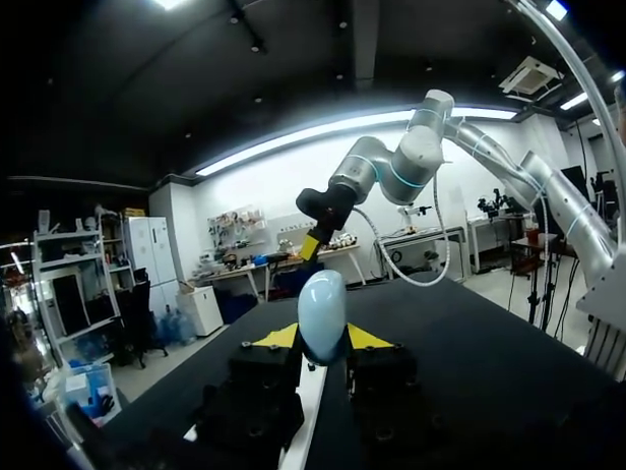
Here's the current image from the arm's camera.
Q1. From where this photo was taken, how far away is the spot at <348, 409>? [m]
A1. around 0.19 m

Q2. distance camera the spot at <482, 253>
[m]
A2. around 2.64 m

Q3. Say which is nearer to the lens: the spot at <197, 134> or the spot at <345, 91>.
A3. the spot at <345, 91>

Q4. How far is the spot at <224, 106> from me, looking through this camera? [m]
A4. around 2.76 m

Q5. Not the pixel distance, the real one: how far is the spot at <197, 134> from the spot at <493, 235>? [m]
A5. around 5.39 m

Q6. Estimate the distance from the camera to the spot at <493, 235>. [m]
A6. around 2.57 m

